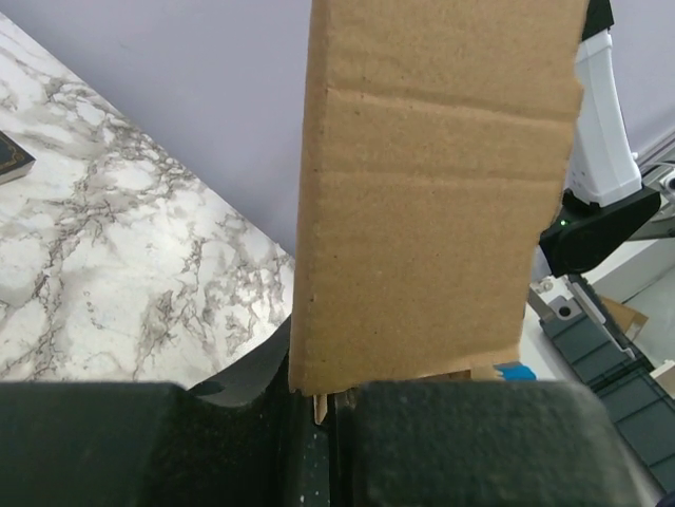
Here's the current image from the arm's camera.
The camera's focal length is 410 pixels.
**Is the right half of the image free of the part of the cardboard at (441, 102)?
a. no b. yes**
a

**Would the left arm have the shorter reach to the cardboard at (441, 102), if arms stood at the photo's left and right edges?
a. no b. yes**
a

**Should a stitched panorama frame go on the left or right edge to reveal more space on the dark book's side of the gripper?
a. right b. left**
b

**Pushing the dark book rightward: does that bring it nearer the image centre?
a. no b. yes**
b

